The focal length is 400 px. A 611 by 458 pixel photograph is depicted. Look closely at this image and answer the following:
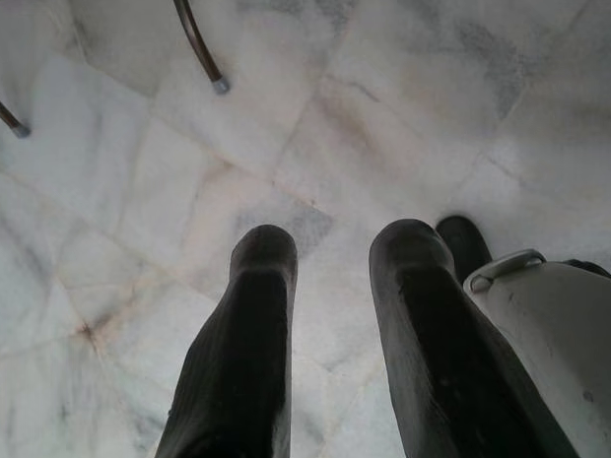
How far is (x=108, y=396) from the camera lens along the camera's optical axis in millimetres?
798

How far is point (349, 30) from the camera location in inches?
24.16

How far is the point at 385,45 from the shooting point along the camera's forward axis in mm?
603

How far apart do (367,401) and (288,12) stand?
2.090 ft

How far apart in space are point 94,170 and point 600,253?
0.839 metres

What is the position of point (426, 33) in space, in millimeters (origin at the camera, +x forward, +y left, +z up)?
(589, -178, 288)

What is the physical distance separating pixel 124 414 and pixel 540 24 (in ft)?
3.192

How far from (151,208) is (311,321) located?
0.349 m

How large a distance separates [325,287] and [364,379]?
163 mm

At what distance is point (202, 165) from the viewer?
0.684 meters

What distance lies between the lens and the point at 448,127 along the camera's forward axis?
0.584 metres

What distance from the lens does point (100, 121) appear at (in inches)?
28.96

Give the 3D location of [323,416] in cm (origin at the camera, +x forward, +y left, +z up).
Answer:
(67.8, -3.1, -31.6)

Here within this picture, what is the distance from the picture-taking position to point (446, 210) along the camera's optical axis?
59.3cm

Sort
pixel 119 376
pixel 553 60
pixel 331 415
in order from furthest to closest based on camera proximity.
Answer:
pixel 119 376
pixel 331 415
pixel 553 60

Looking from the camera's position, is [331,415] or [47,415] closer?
[331,415]

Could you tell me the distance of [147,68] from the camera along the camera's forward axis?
0.697 meters

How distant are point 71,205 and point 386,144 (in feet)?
1.982

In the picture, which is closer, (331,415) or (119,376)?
(331,415)

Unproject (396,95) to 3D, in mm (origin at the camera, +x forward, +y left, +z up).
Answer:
(604, -137, 202)

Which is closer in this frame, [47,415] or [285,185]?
[285,185]

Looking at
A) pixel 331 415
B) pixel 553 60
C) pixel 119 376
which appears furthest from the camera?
pixel 119 376

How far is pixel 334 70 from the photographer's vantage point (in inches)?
24.52
